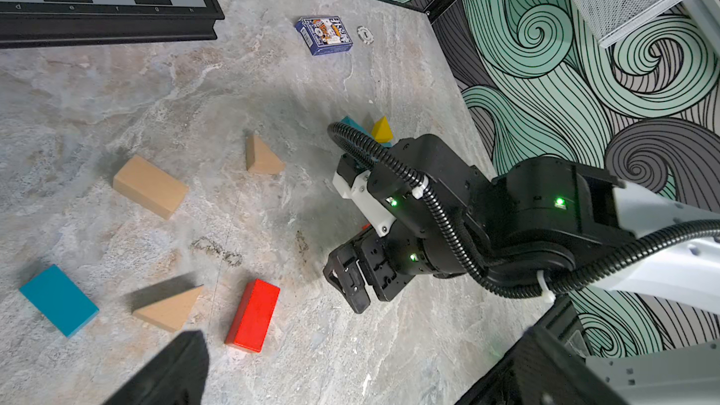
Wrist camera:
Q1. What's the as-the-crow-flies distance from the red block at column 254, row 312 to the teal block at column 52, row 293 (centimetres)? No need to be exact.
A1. 16 cm

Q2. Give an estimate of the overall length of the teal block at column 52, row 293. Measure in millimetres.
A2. 51 mm

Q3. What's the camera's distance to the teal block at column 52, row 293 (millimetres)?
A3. 259 mm

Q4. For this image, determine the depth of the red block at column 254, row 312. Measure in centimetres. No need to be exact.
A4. 33 cm

